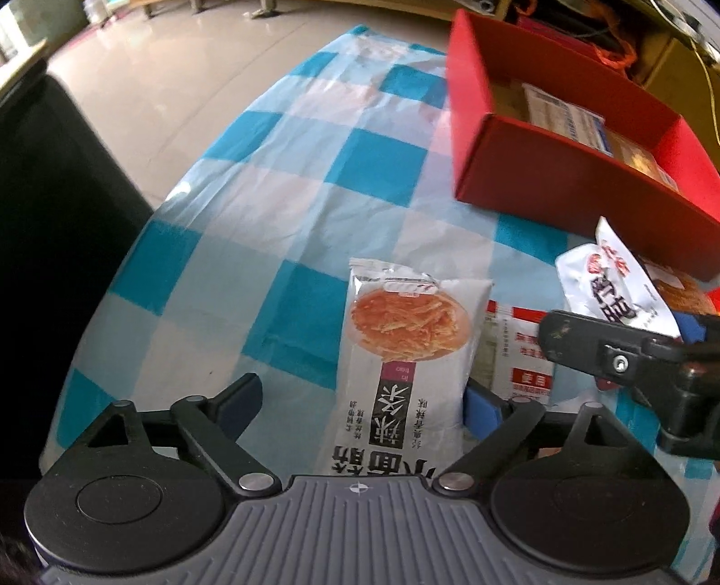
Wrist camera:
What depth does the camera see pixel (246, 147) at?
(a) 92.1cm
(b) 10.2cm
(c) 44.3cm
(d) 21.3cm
d
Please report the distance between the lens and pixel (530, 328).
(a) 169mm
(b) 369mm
a
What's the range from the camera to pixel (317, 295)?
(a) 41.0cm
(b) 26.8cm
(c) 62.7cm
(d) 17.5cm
d
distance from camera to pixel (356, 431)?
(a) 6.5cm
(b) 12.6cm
b
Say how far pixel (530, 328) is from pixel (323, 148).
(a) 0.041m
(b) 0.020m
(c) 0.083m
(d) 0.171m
d
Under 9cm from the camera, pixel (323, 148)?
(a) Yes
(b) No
b
